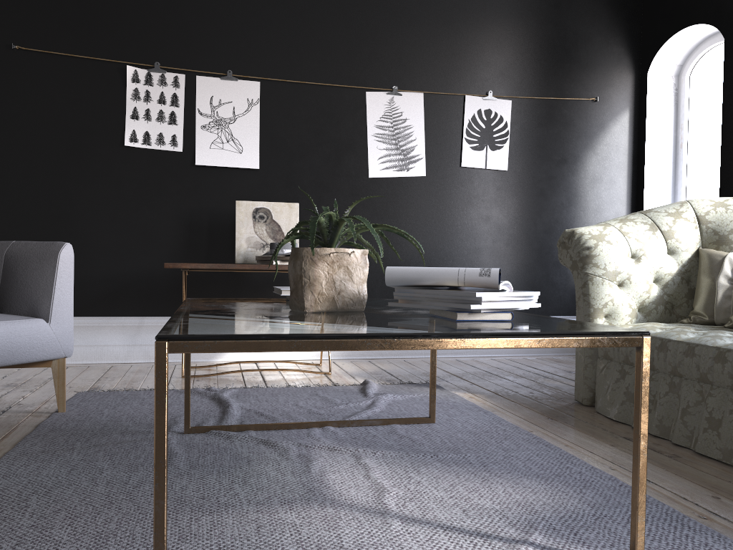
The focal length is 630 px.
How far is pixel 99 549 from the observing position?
1542 millimetres

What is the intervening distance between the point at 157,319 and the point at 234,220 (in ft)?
2.98

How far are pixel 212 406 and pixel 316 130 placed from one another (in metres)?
2.46

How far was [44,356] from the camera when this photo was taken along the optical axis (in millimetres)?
2853

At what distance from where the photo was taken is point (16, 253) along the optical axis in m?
3.02

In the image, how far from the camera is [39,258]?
9.66 feet

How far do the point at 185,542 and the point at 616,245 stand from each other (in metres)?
2.65

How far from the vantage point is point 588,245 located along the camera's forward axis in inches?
132

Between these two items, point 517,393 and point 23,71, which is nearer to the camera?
point 517,393

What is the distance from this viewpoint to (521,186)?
5.22m

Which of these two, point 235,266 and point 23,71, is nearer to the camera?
point 235,266

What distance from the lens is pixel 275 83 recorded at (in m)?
4.72

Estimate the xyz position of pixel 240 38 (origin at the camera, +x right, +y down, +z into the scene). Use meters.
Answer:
(-0.93, -1.83, 4.65)

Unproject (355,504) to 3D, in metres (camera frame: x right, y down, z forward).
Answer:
(-0.03, 0.64, 1.86)

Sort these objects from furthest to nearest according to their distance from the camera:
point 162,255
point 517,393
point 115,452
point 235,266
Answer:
1. point 162,255
2. point 235,266
3. point 517,393
4. point 115,452

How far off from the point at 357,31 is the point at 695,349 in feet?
11.4

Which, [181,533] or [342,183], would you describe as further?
[342,183]

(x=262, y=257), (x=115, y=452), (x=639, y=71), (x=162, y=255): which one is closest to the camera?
(x=115, y=452)

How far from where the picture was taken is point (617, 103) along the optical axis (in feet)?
17.7

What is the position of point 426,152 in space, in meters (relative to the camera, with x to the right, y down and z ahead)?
(0.47, -1.06, 5.01)

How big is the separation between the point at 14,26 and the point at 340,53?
7.37ft

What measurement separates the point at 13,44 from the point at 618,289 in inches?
164

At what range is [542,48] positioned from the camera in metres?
5.22
